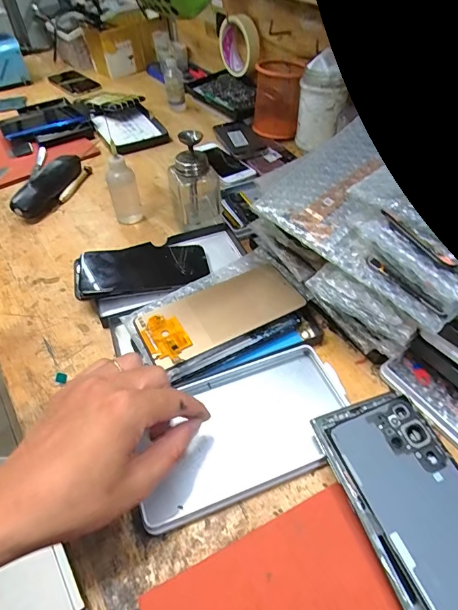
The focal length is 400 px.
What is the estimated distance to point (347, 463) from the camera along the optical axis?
0.288 metres

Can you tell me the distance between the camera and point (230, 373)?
36.0 centimetres

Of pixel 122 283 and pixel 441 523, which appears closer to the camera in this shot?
pixel 441 523

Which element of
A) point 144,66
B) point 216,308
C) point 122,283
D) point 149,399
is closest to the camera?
point 149,399

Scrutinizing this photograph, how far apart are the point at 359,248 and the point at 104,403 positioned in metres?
0.222

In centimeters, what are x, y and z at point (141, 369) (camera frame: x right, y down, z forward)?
(-6.4, 4.7, 28.9)

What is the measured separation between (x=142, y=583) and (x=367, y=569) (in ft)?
0.486

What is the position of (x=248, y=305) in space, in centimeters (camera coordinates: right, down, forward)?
(1.9, 0.1, 38.6)

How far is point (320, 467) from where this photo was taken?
30.9 centimetres

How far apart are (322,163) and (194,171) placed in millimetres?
151

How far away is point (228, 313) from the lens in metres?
0.379

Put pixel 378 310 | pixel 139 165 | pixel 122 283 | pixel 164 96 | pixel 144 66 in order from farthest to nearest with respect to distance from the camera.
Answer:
pixel 144 66 → pixel 164 96 → pixel 139 165 → pixel 122 283 → pixel 378 310

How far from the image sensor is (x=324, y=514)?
0.924 feet

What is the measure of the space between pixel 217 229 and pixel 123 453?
0.321 metres

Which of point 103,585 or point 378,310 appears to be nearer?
point 103,585

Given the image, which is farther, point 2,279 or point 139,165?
point 139,165

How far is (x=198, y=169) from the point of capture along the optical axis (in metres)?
0.442

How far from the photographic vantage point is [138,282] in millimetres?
437

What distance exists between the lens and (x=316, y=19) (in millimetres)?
537

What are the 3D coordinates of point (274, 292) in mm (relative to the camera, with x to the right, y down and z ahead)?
(45, -13, 395)

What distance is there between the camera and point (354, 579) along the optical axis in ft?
0.838

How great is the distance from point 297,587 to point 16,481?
0.609 feet
